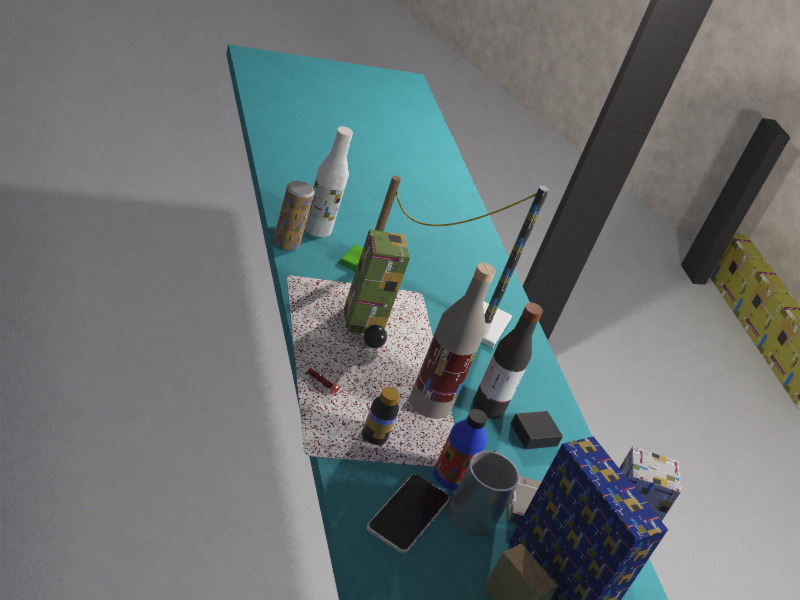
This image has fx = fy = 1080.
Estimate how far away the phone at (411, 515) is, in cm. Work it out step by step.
Real size ≈ 7.2 cm
Edges: (390, 498), (426, 527)
Size in pixels = √((426 − 390)² + (527 − 498)²) = 46 px
Depth = focal length × real size ÷ size in pixels = 1080 × 7.2 ÷ 46 = 169.0 cm
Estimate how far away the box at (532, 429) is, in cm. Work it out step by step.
Real size ≈ 7.3 cm
Edges: (516, 431), (557, 427)
Size in pixels = √((557 − 516)² + (431 − 427)²) = 41 px
Depth = focal length × real size ÷ size in pixels = 1080 × 7.3 ÷ 41 = 192.3 cm
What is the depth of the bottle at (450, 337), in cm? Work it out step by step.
Real size ≈ 7.5 cm
Edges: (435, 331), (477, 348)
Size in pixels = √((477 − 435)² + (348 − 331)²) = 45 px
Depth = focal length × real size ÷ size in pixels = 1080 × 7.5 ÷ 45 = 180.0 cm
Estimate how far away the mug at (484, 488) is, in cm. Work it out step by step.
Real size ≈ 13.2 cm
Edges: (463, 531), (502, 455)
Size in pixels = √((502 − 463)² + (531 − 455)²) = 85 px
Depth = focal length × real size ÷ size in pixels = 1080 × 13.2 ÷ 85 = 167.7 cm
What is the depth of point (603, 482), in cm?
149.6
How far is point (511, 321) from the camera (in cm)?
211.9
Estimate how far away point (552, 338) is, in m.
3.663
